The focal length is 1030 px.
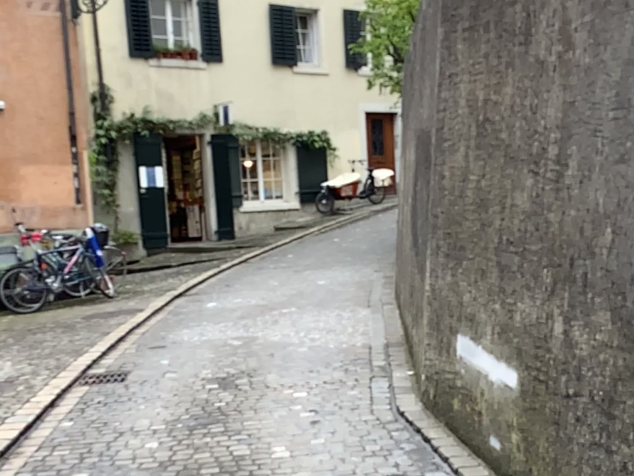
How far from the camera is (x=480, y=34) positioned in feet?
16.6

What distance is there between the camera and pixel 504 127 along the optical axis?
4.61 meters

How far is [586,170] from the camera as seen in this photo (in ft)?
12.2

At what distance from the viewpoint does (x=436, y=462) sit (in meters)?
4.89

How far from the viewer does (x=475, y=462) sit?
15.7 feet

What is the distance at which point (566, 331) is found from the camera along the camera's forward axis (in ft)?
12.5
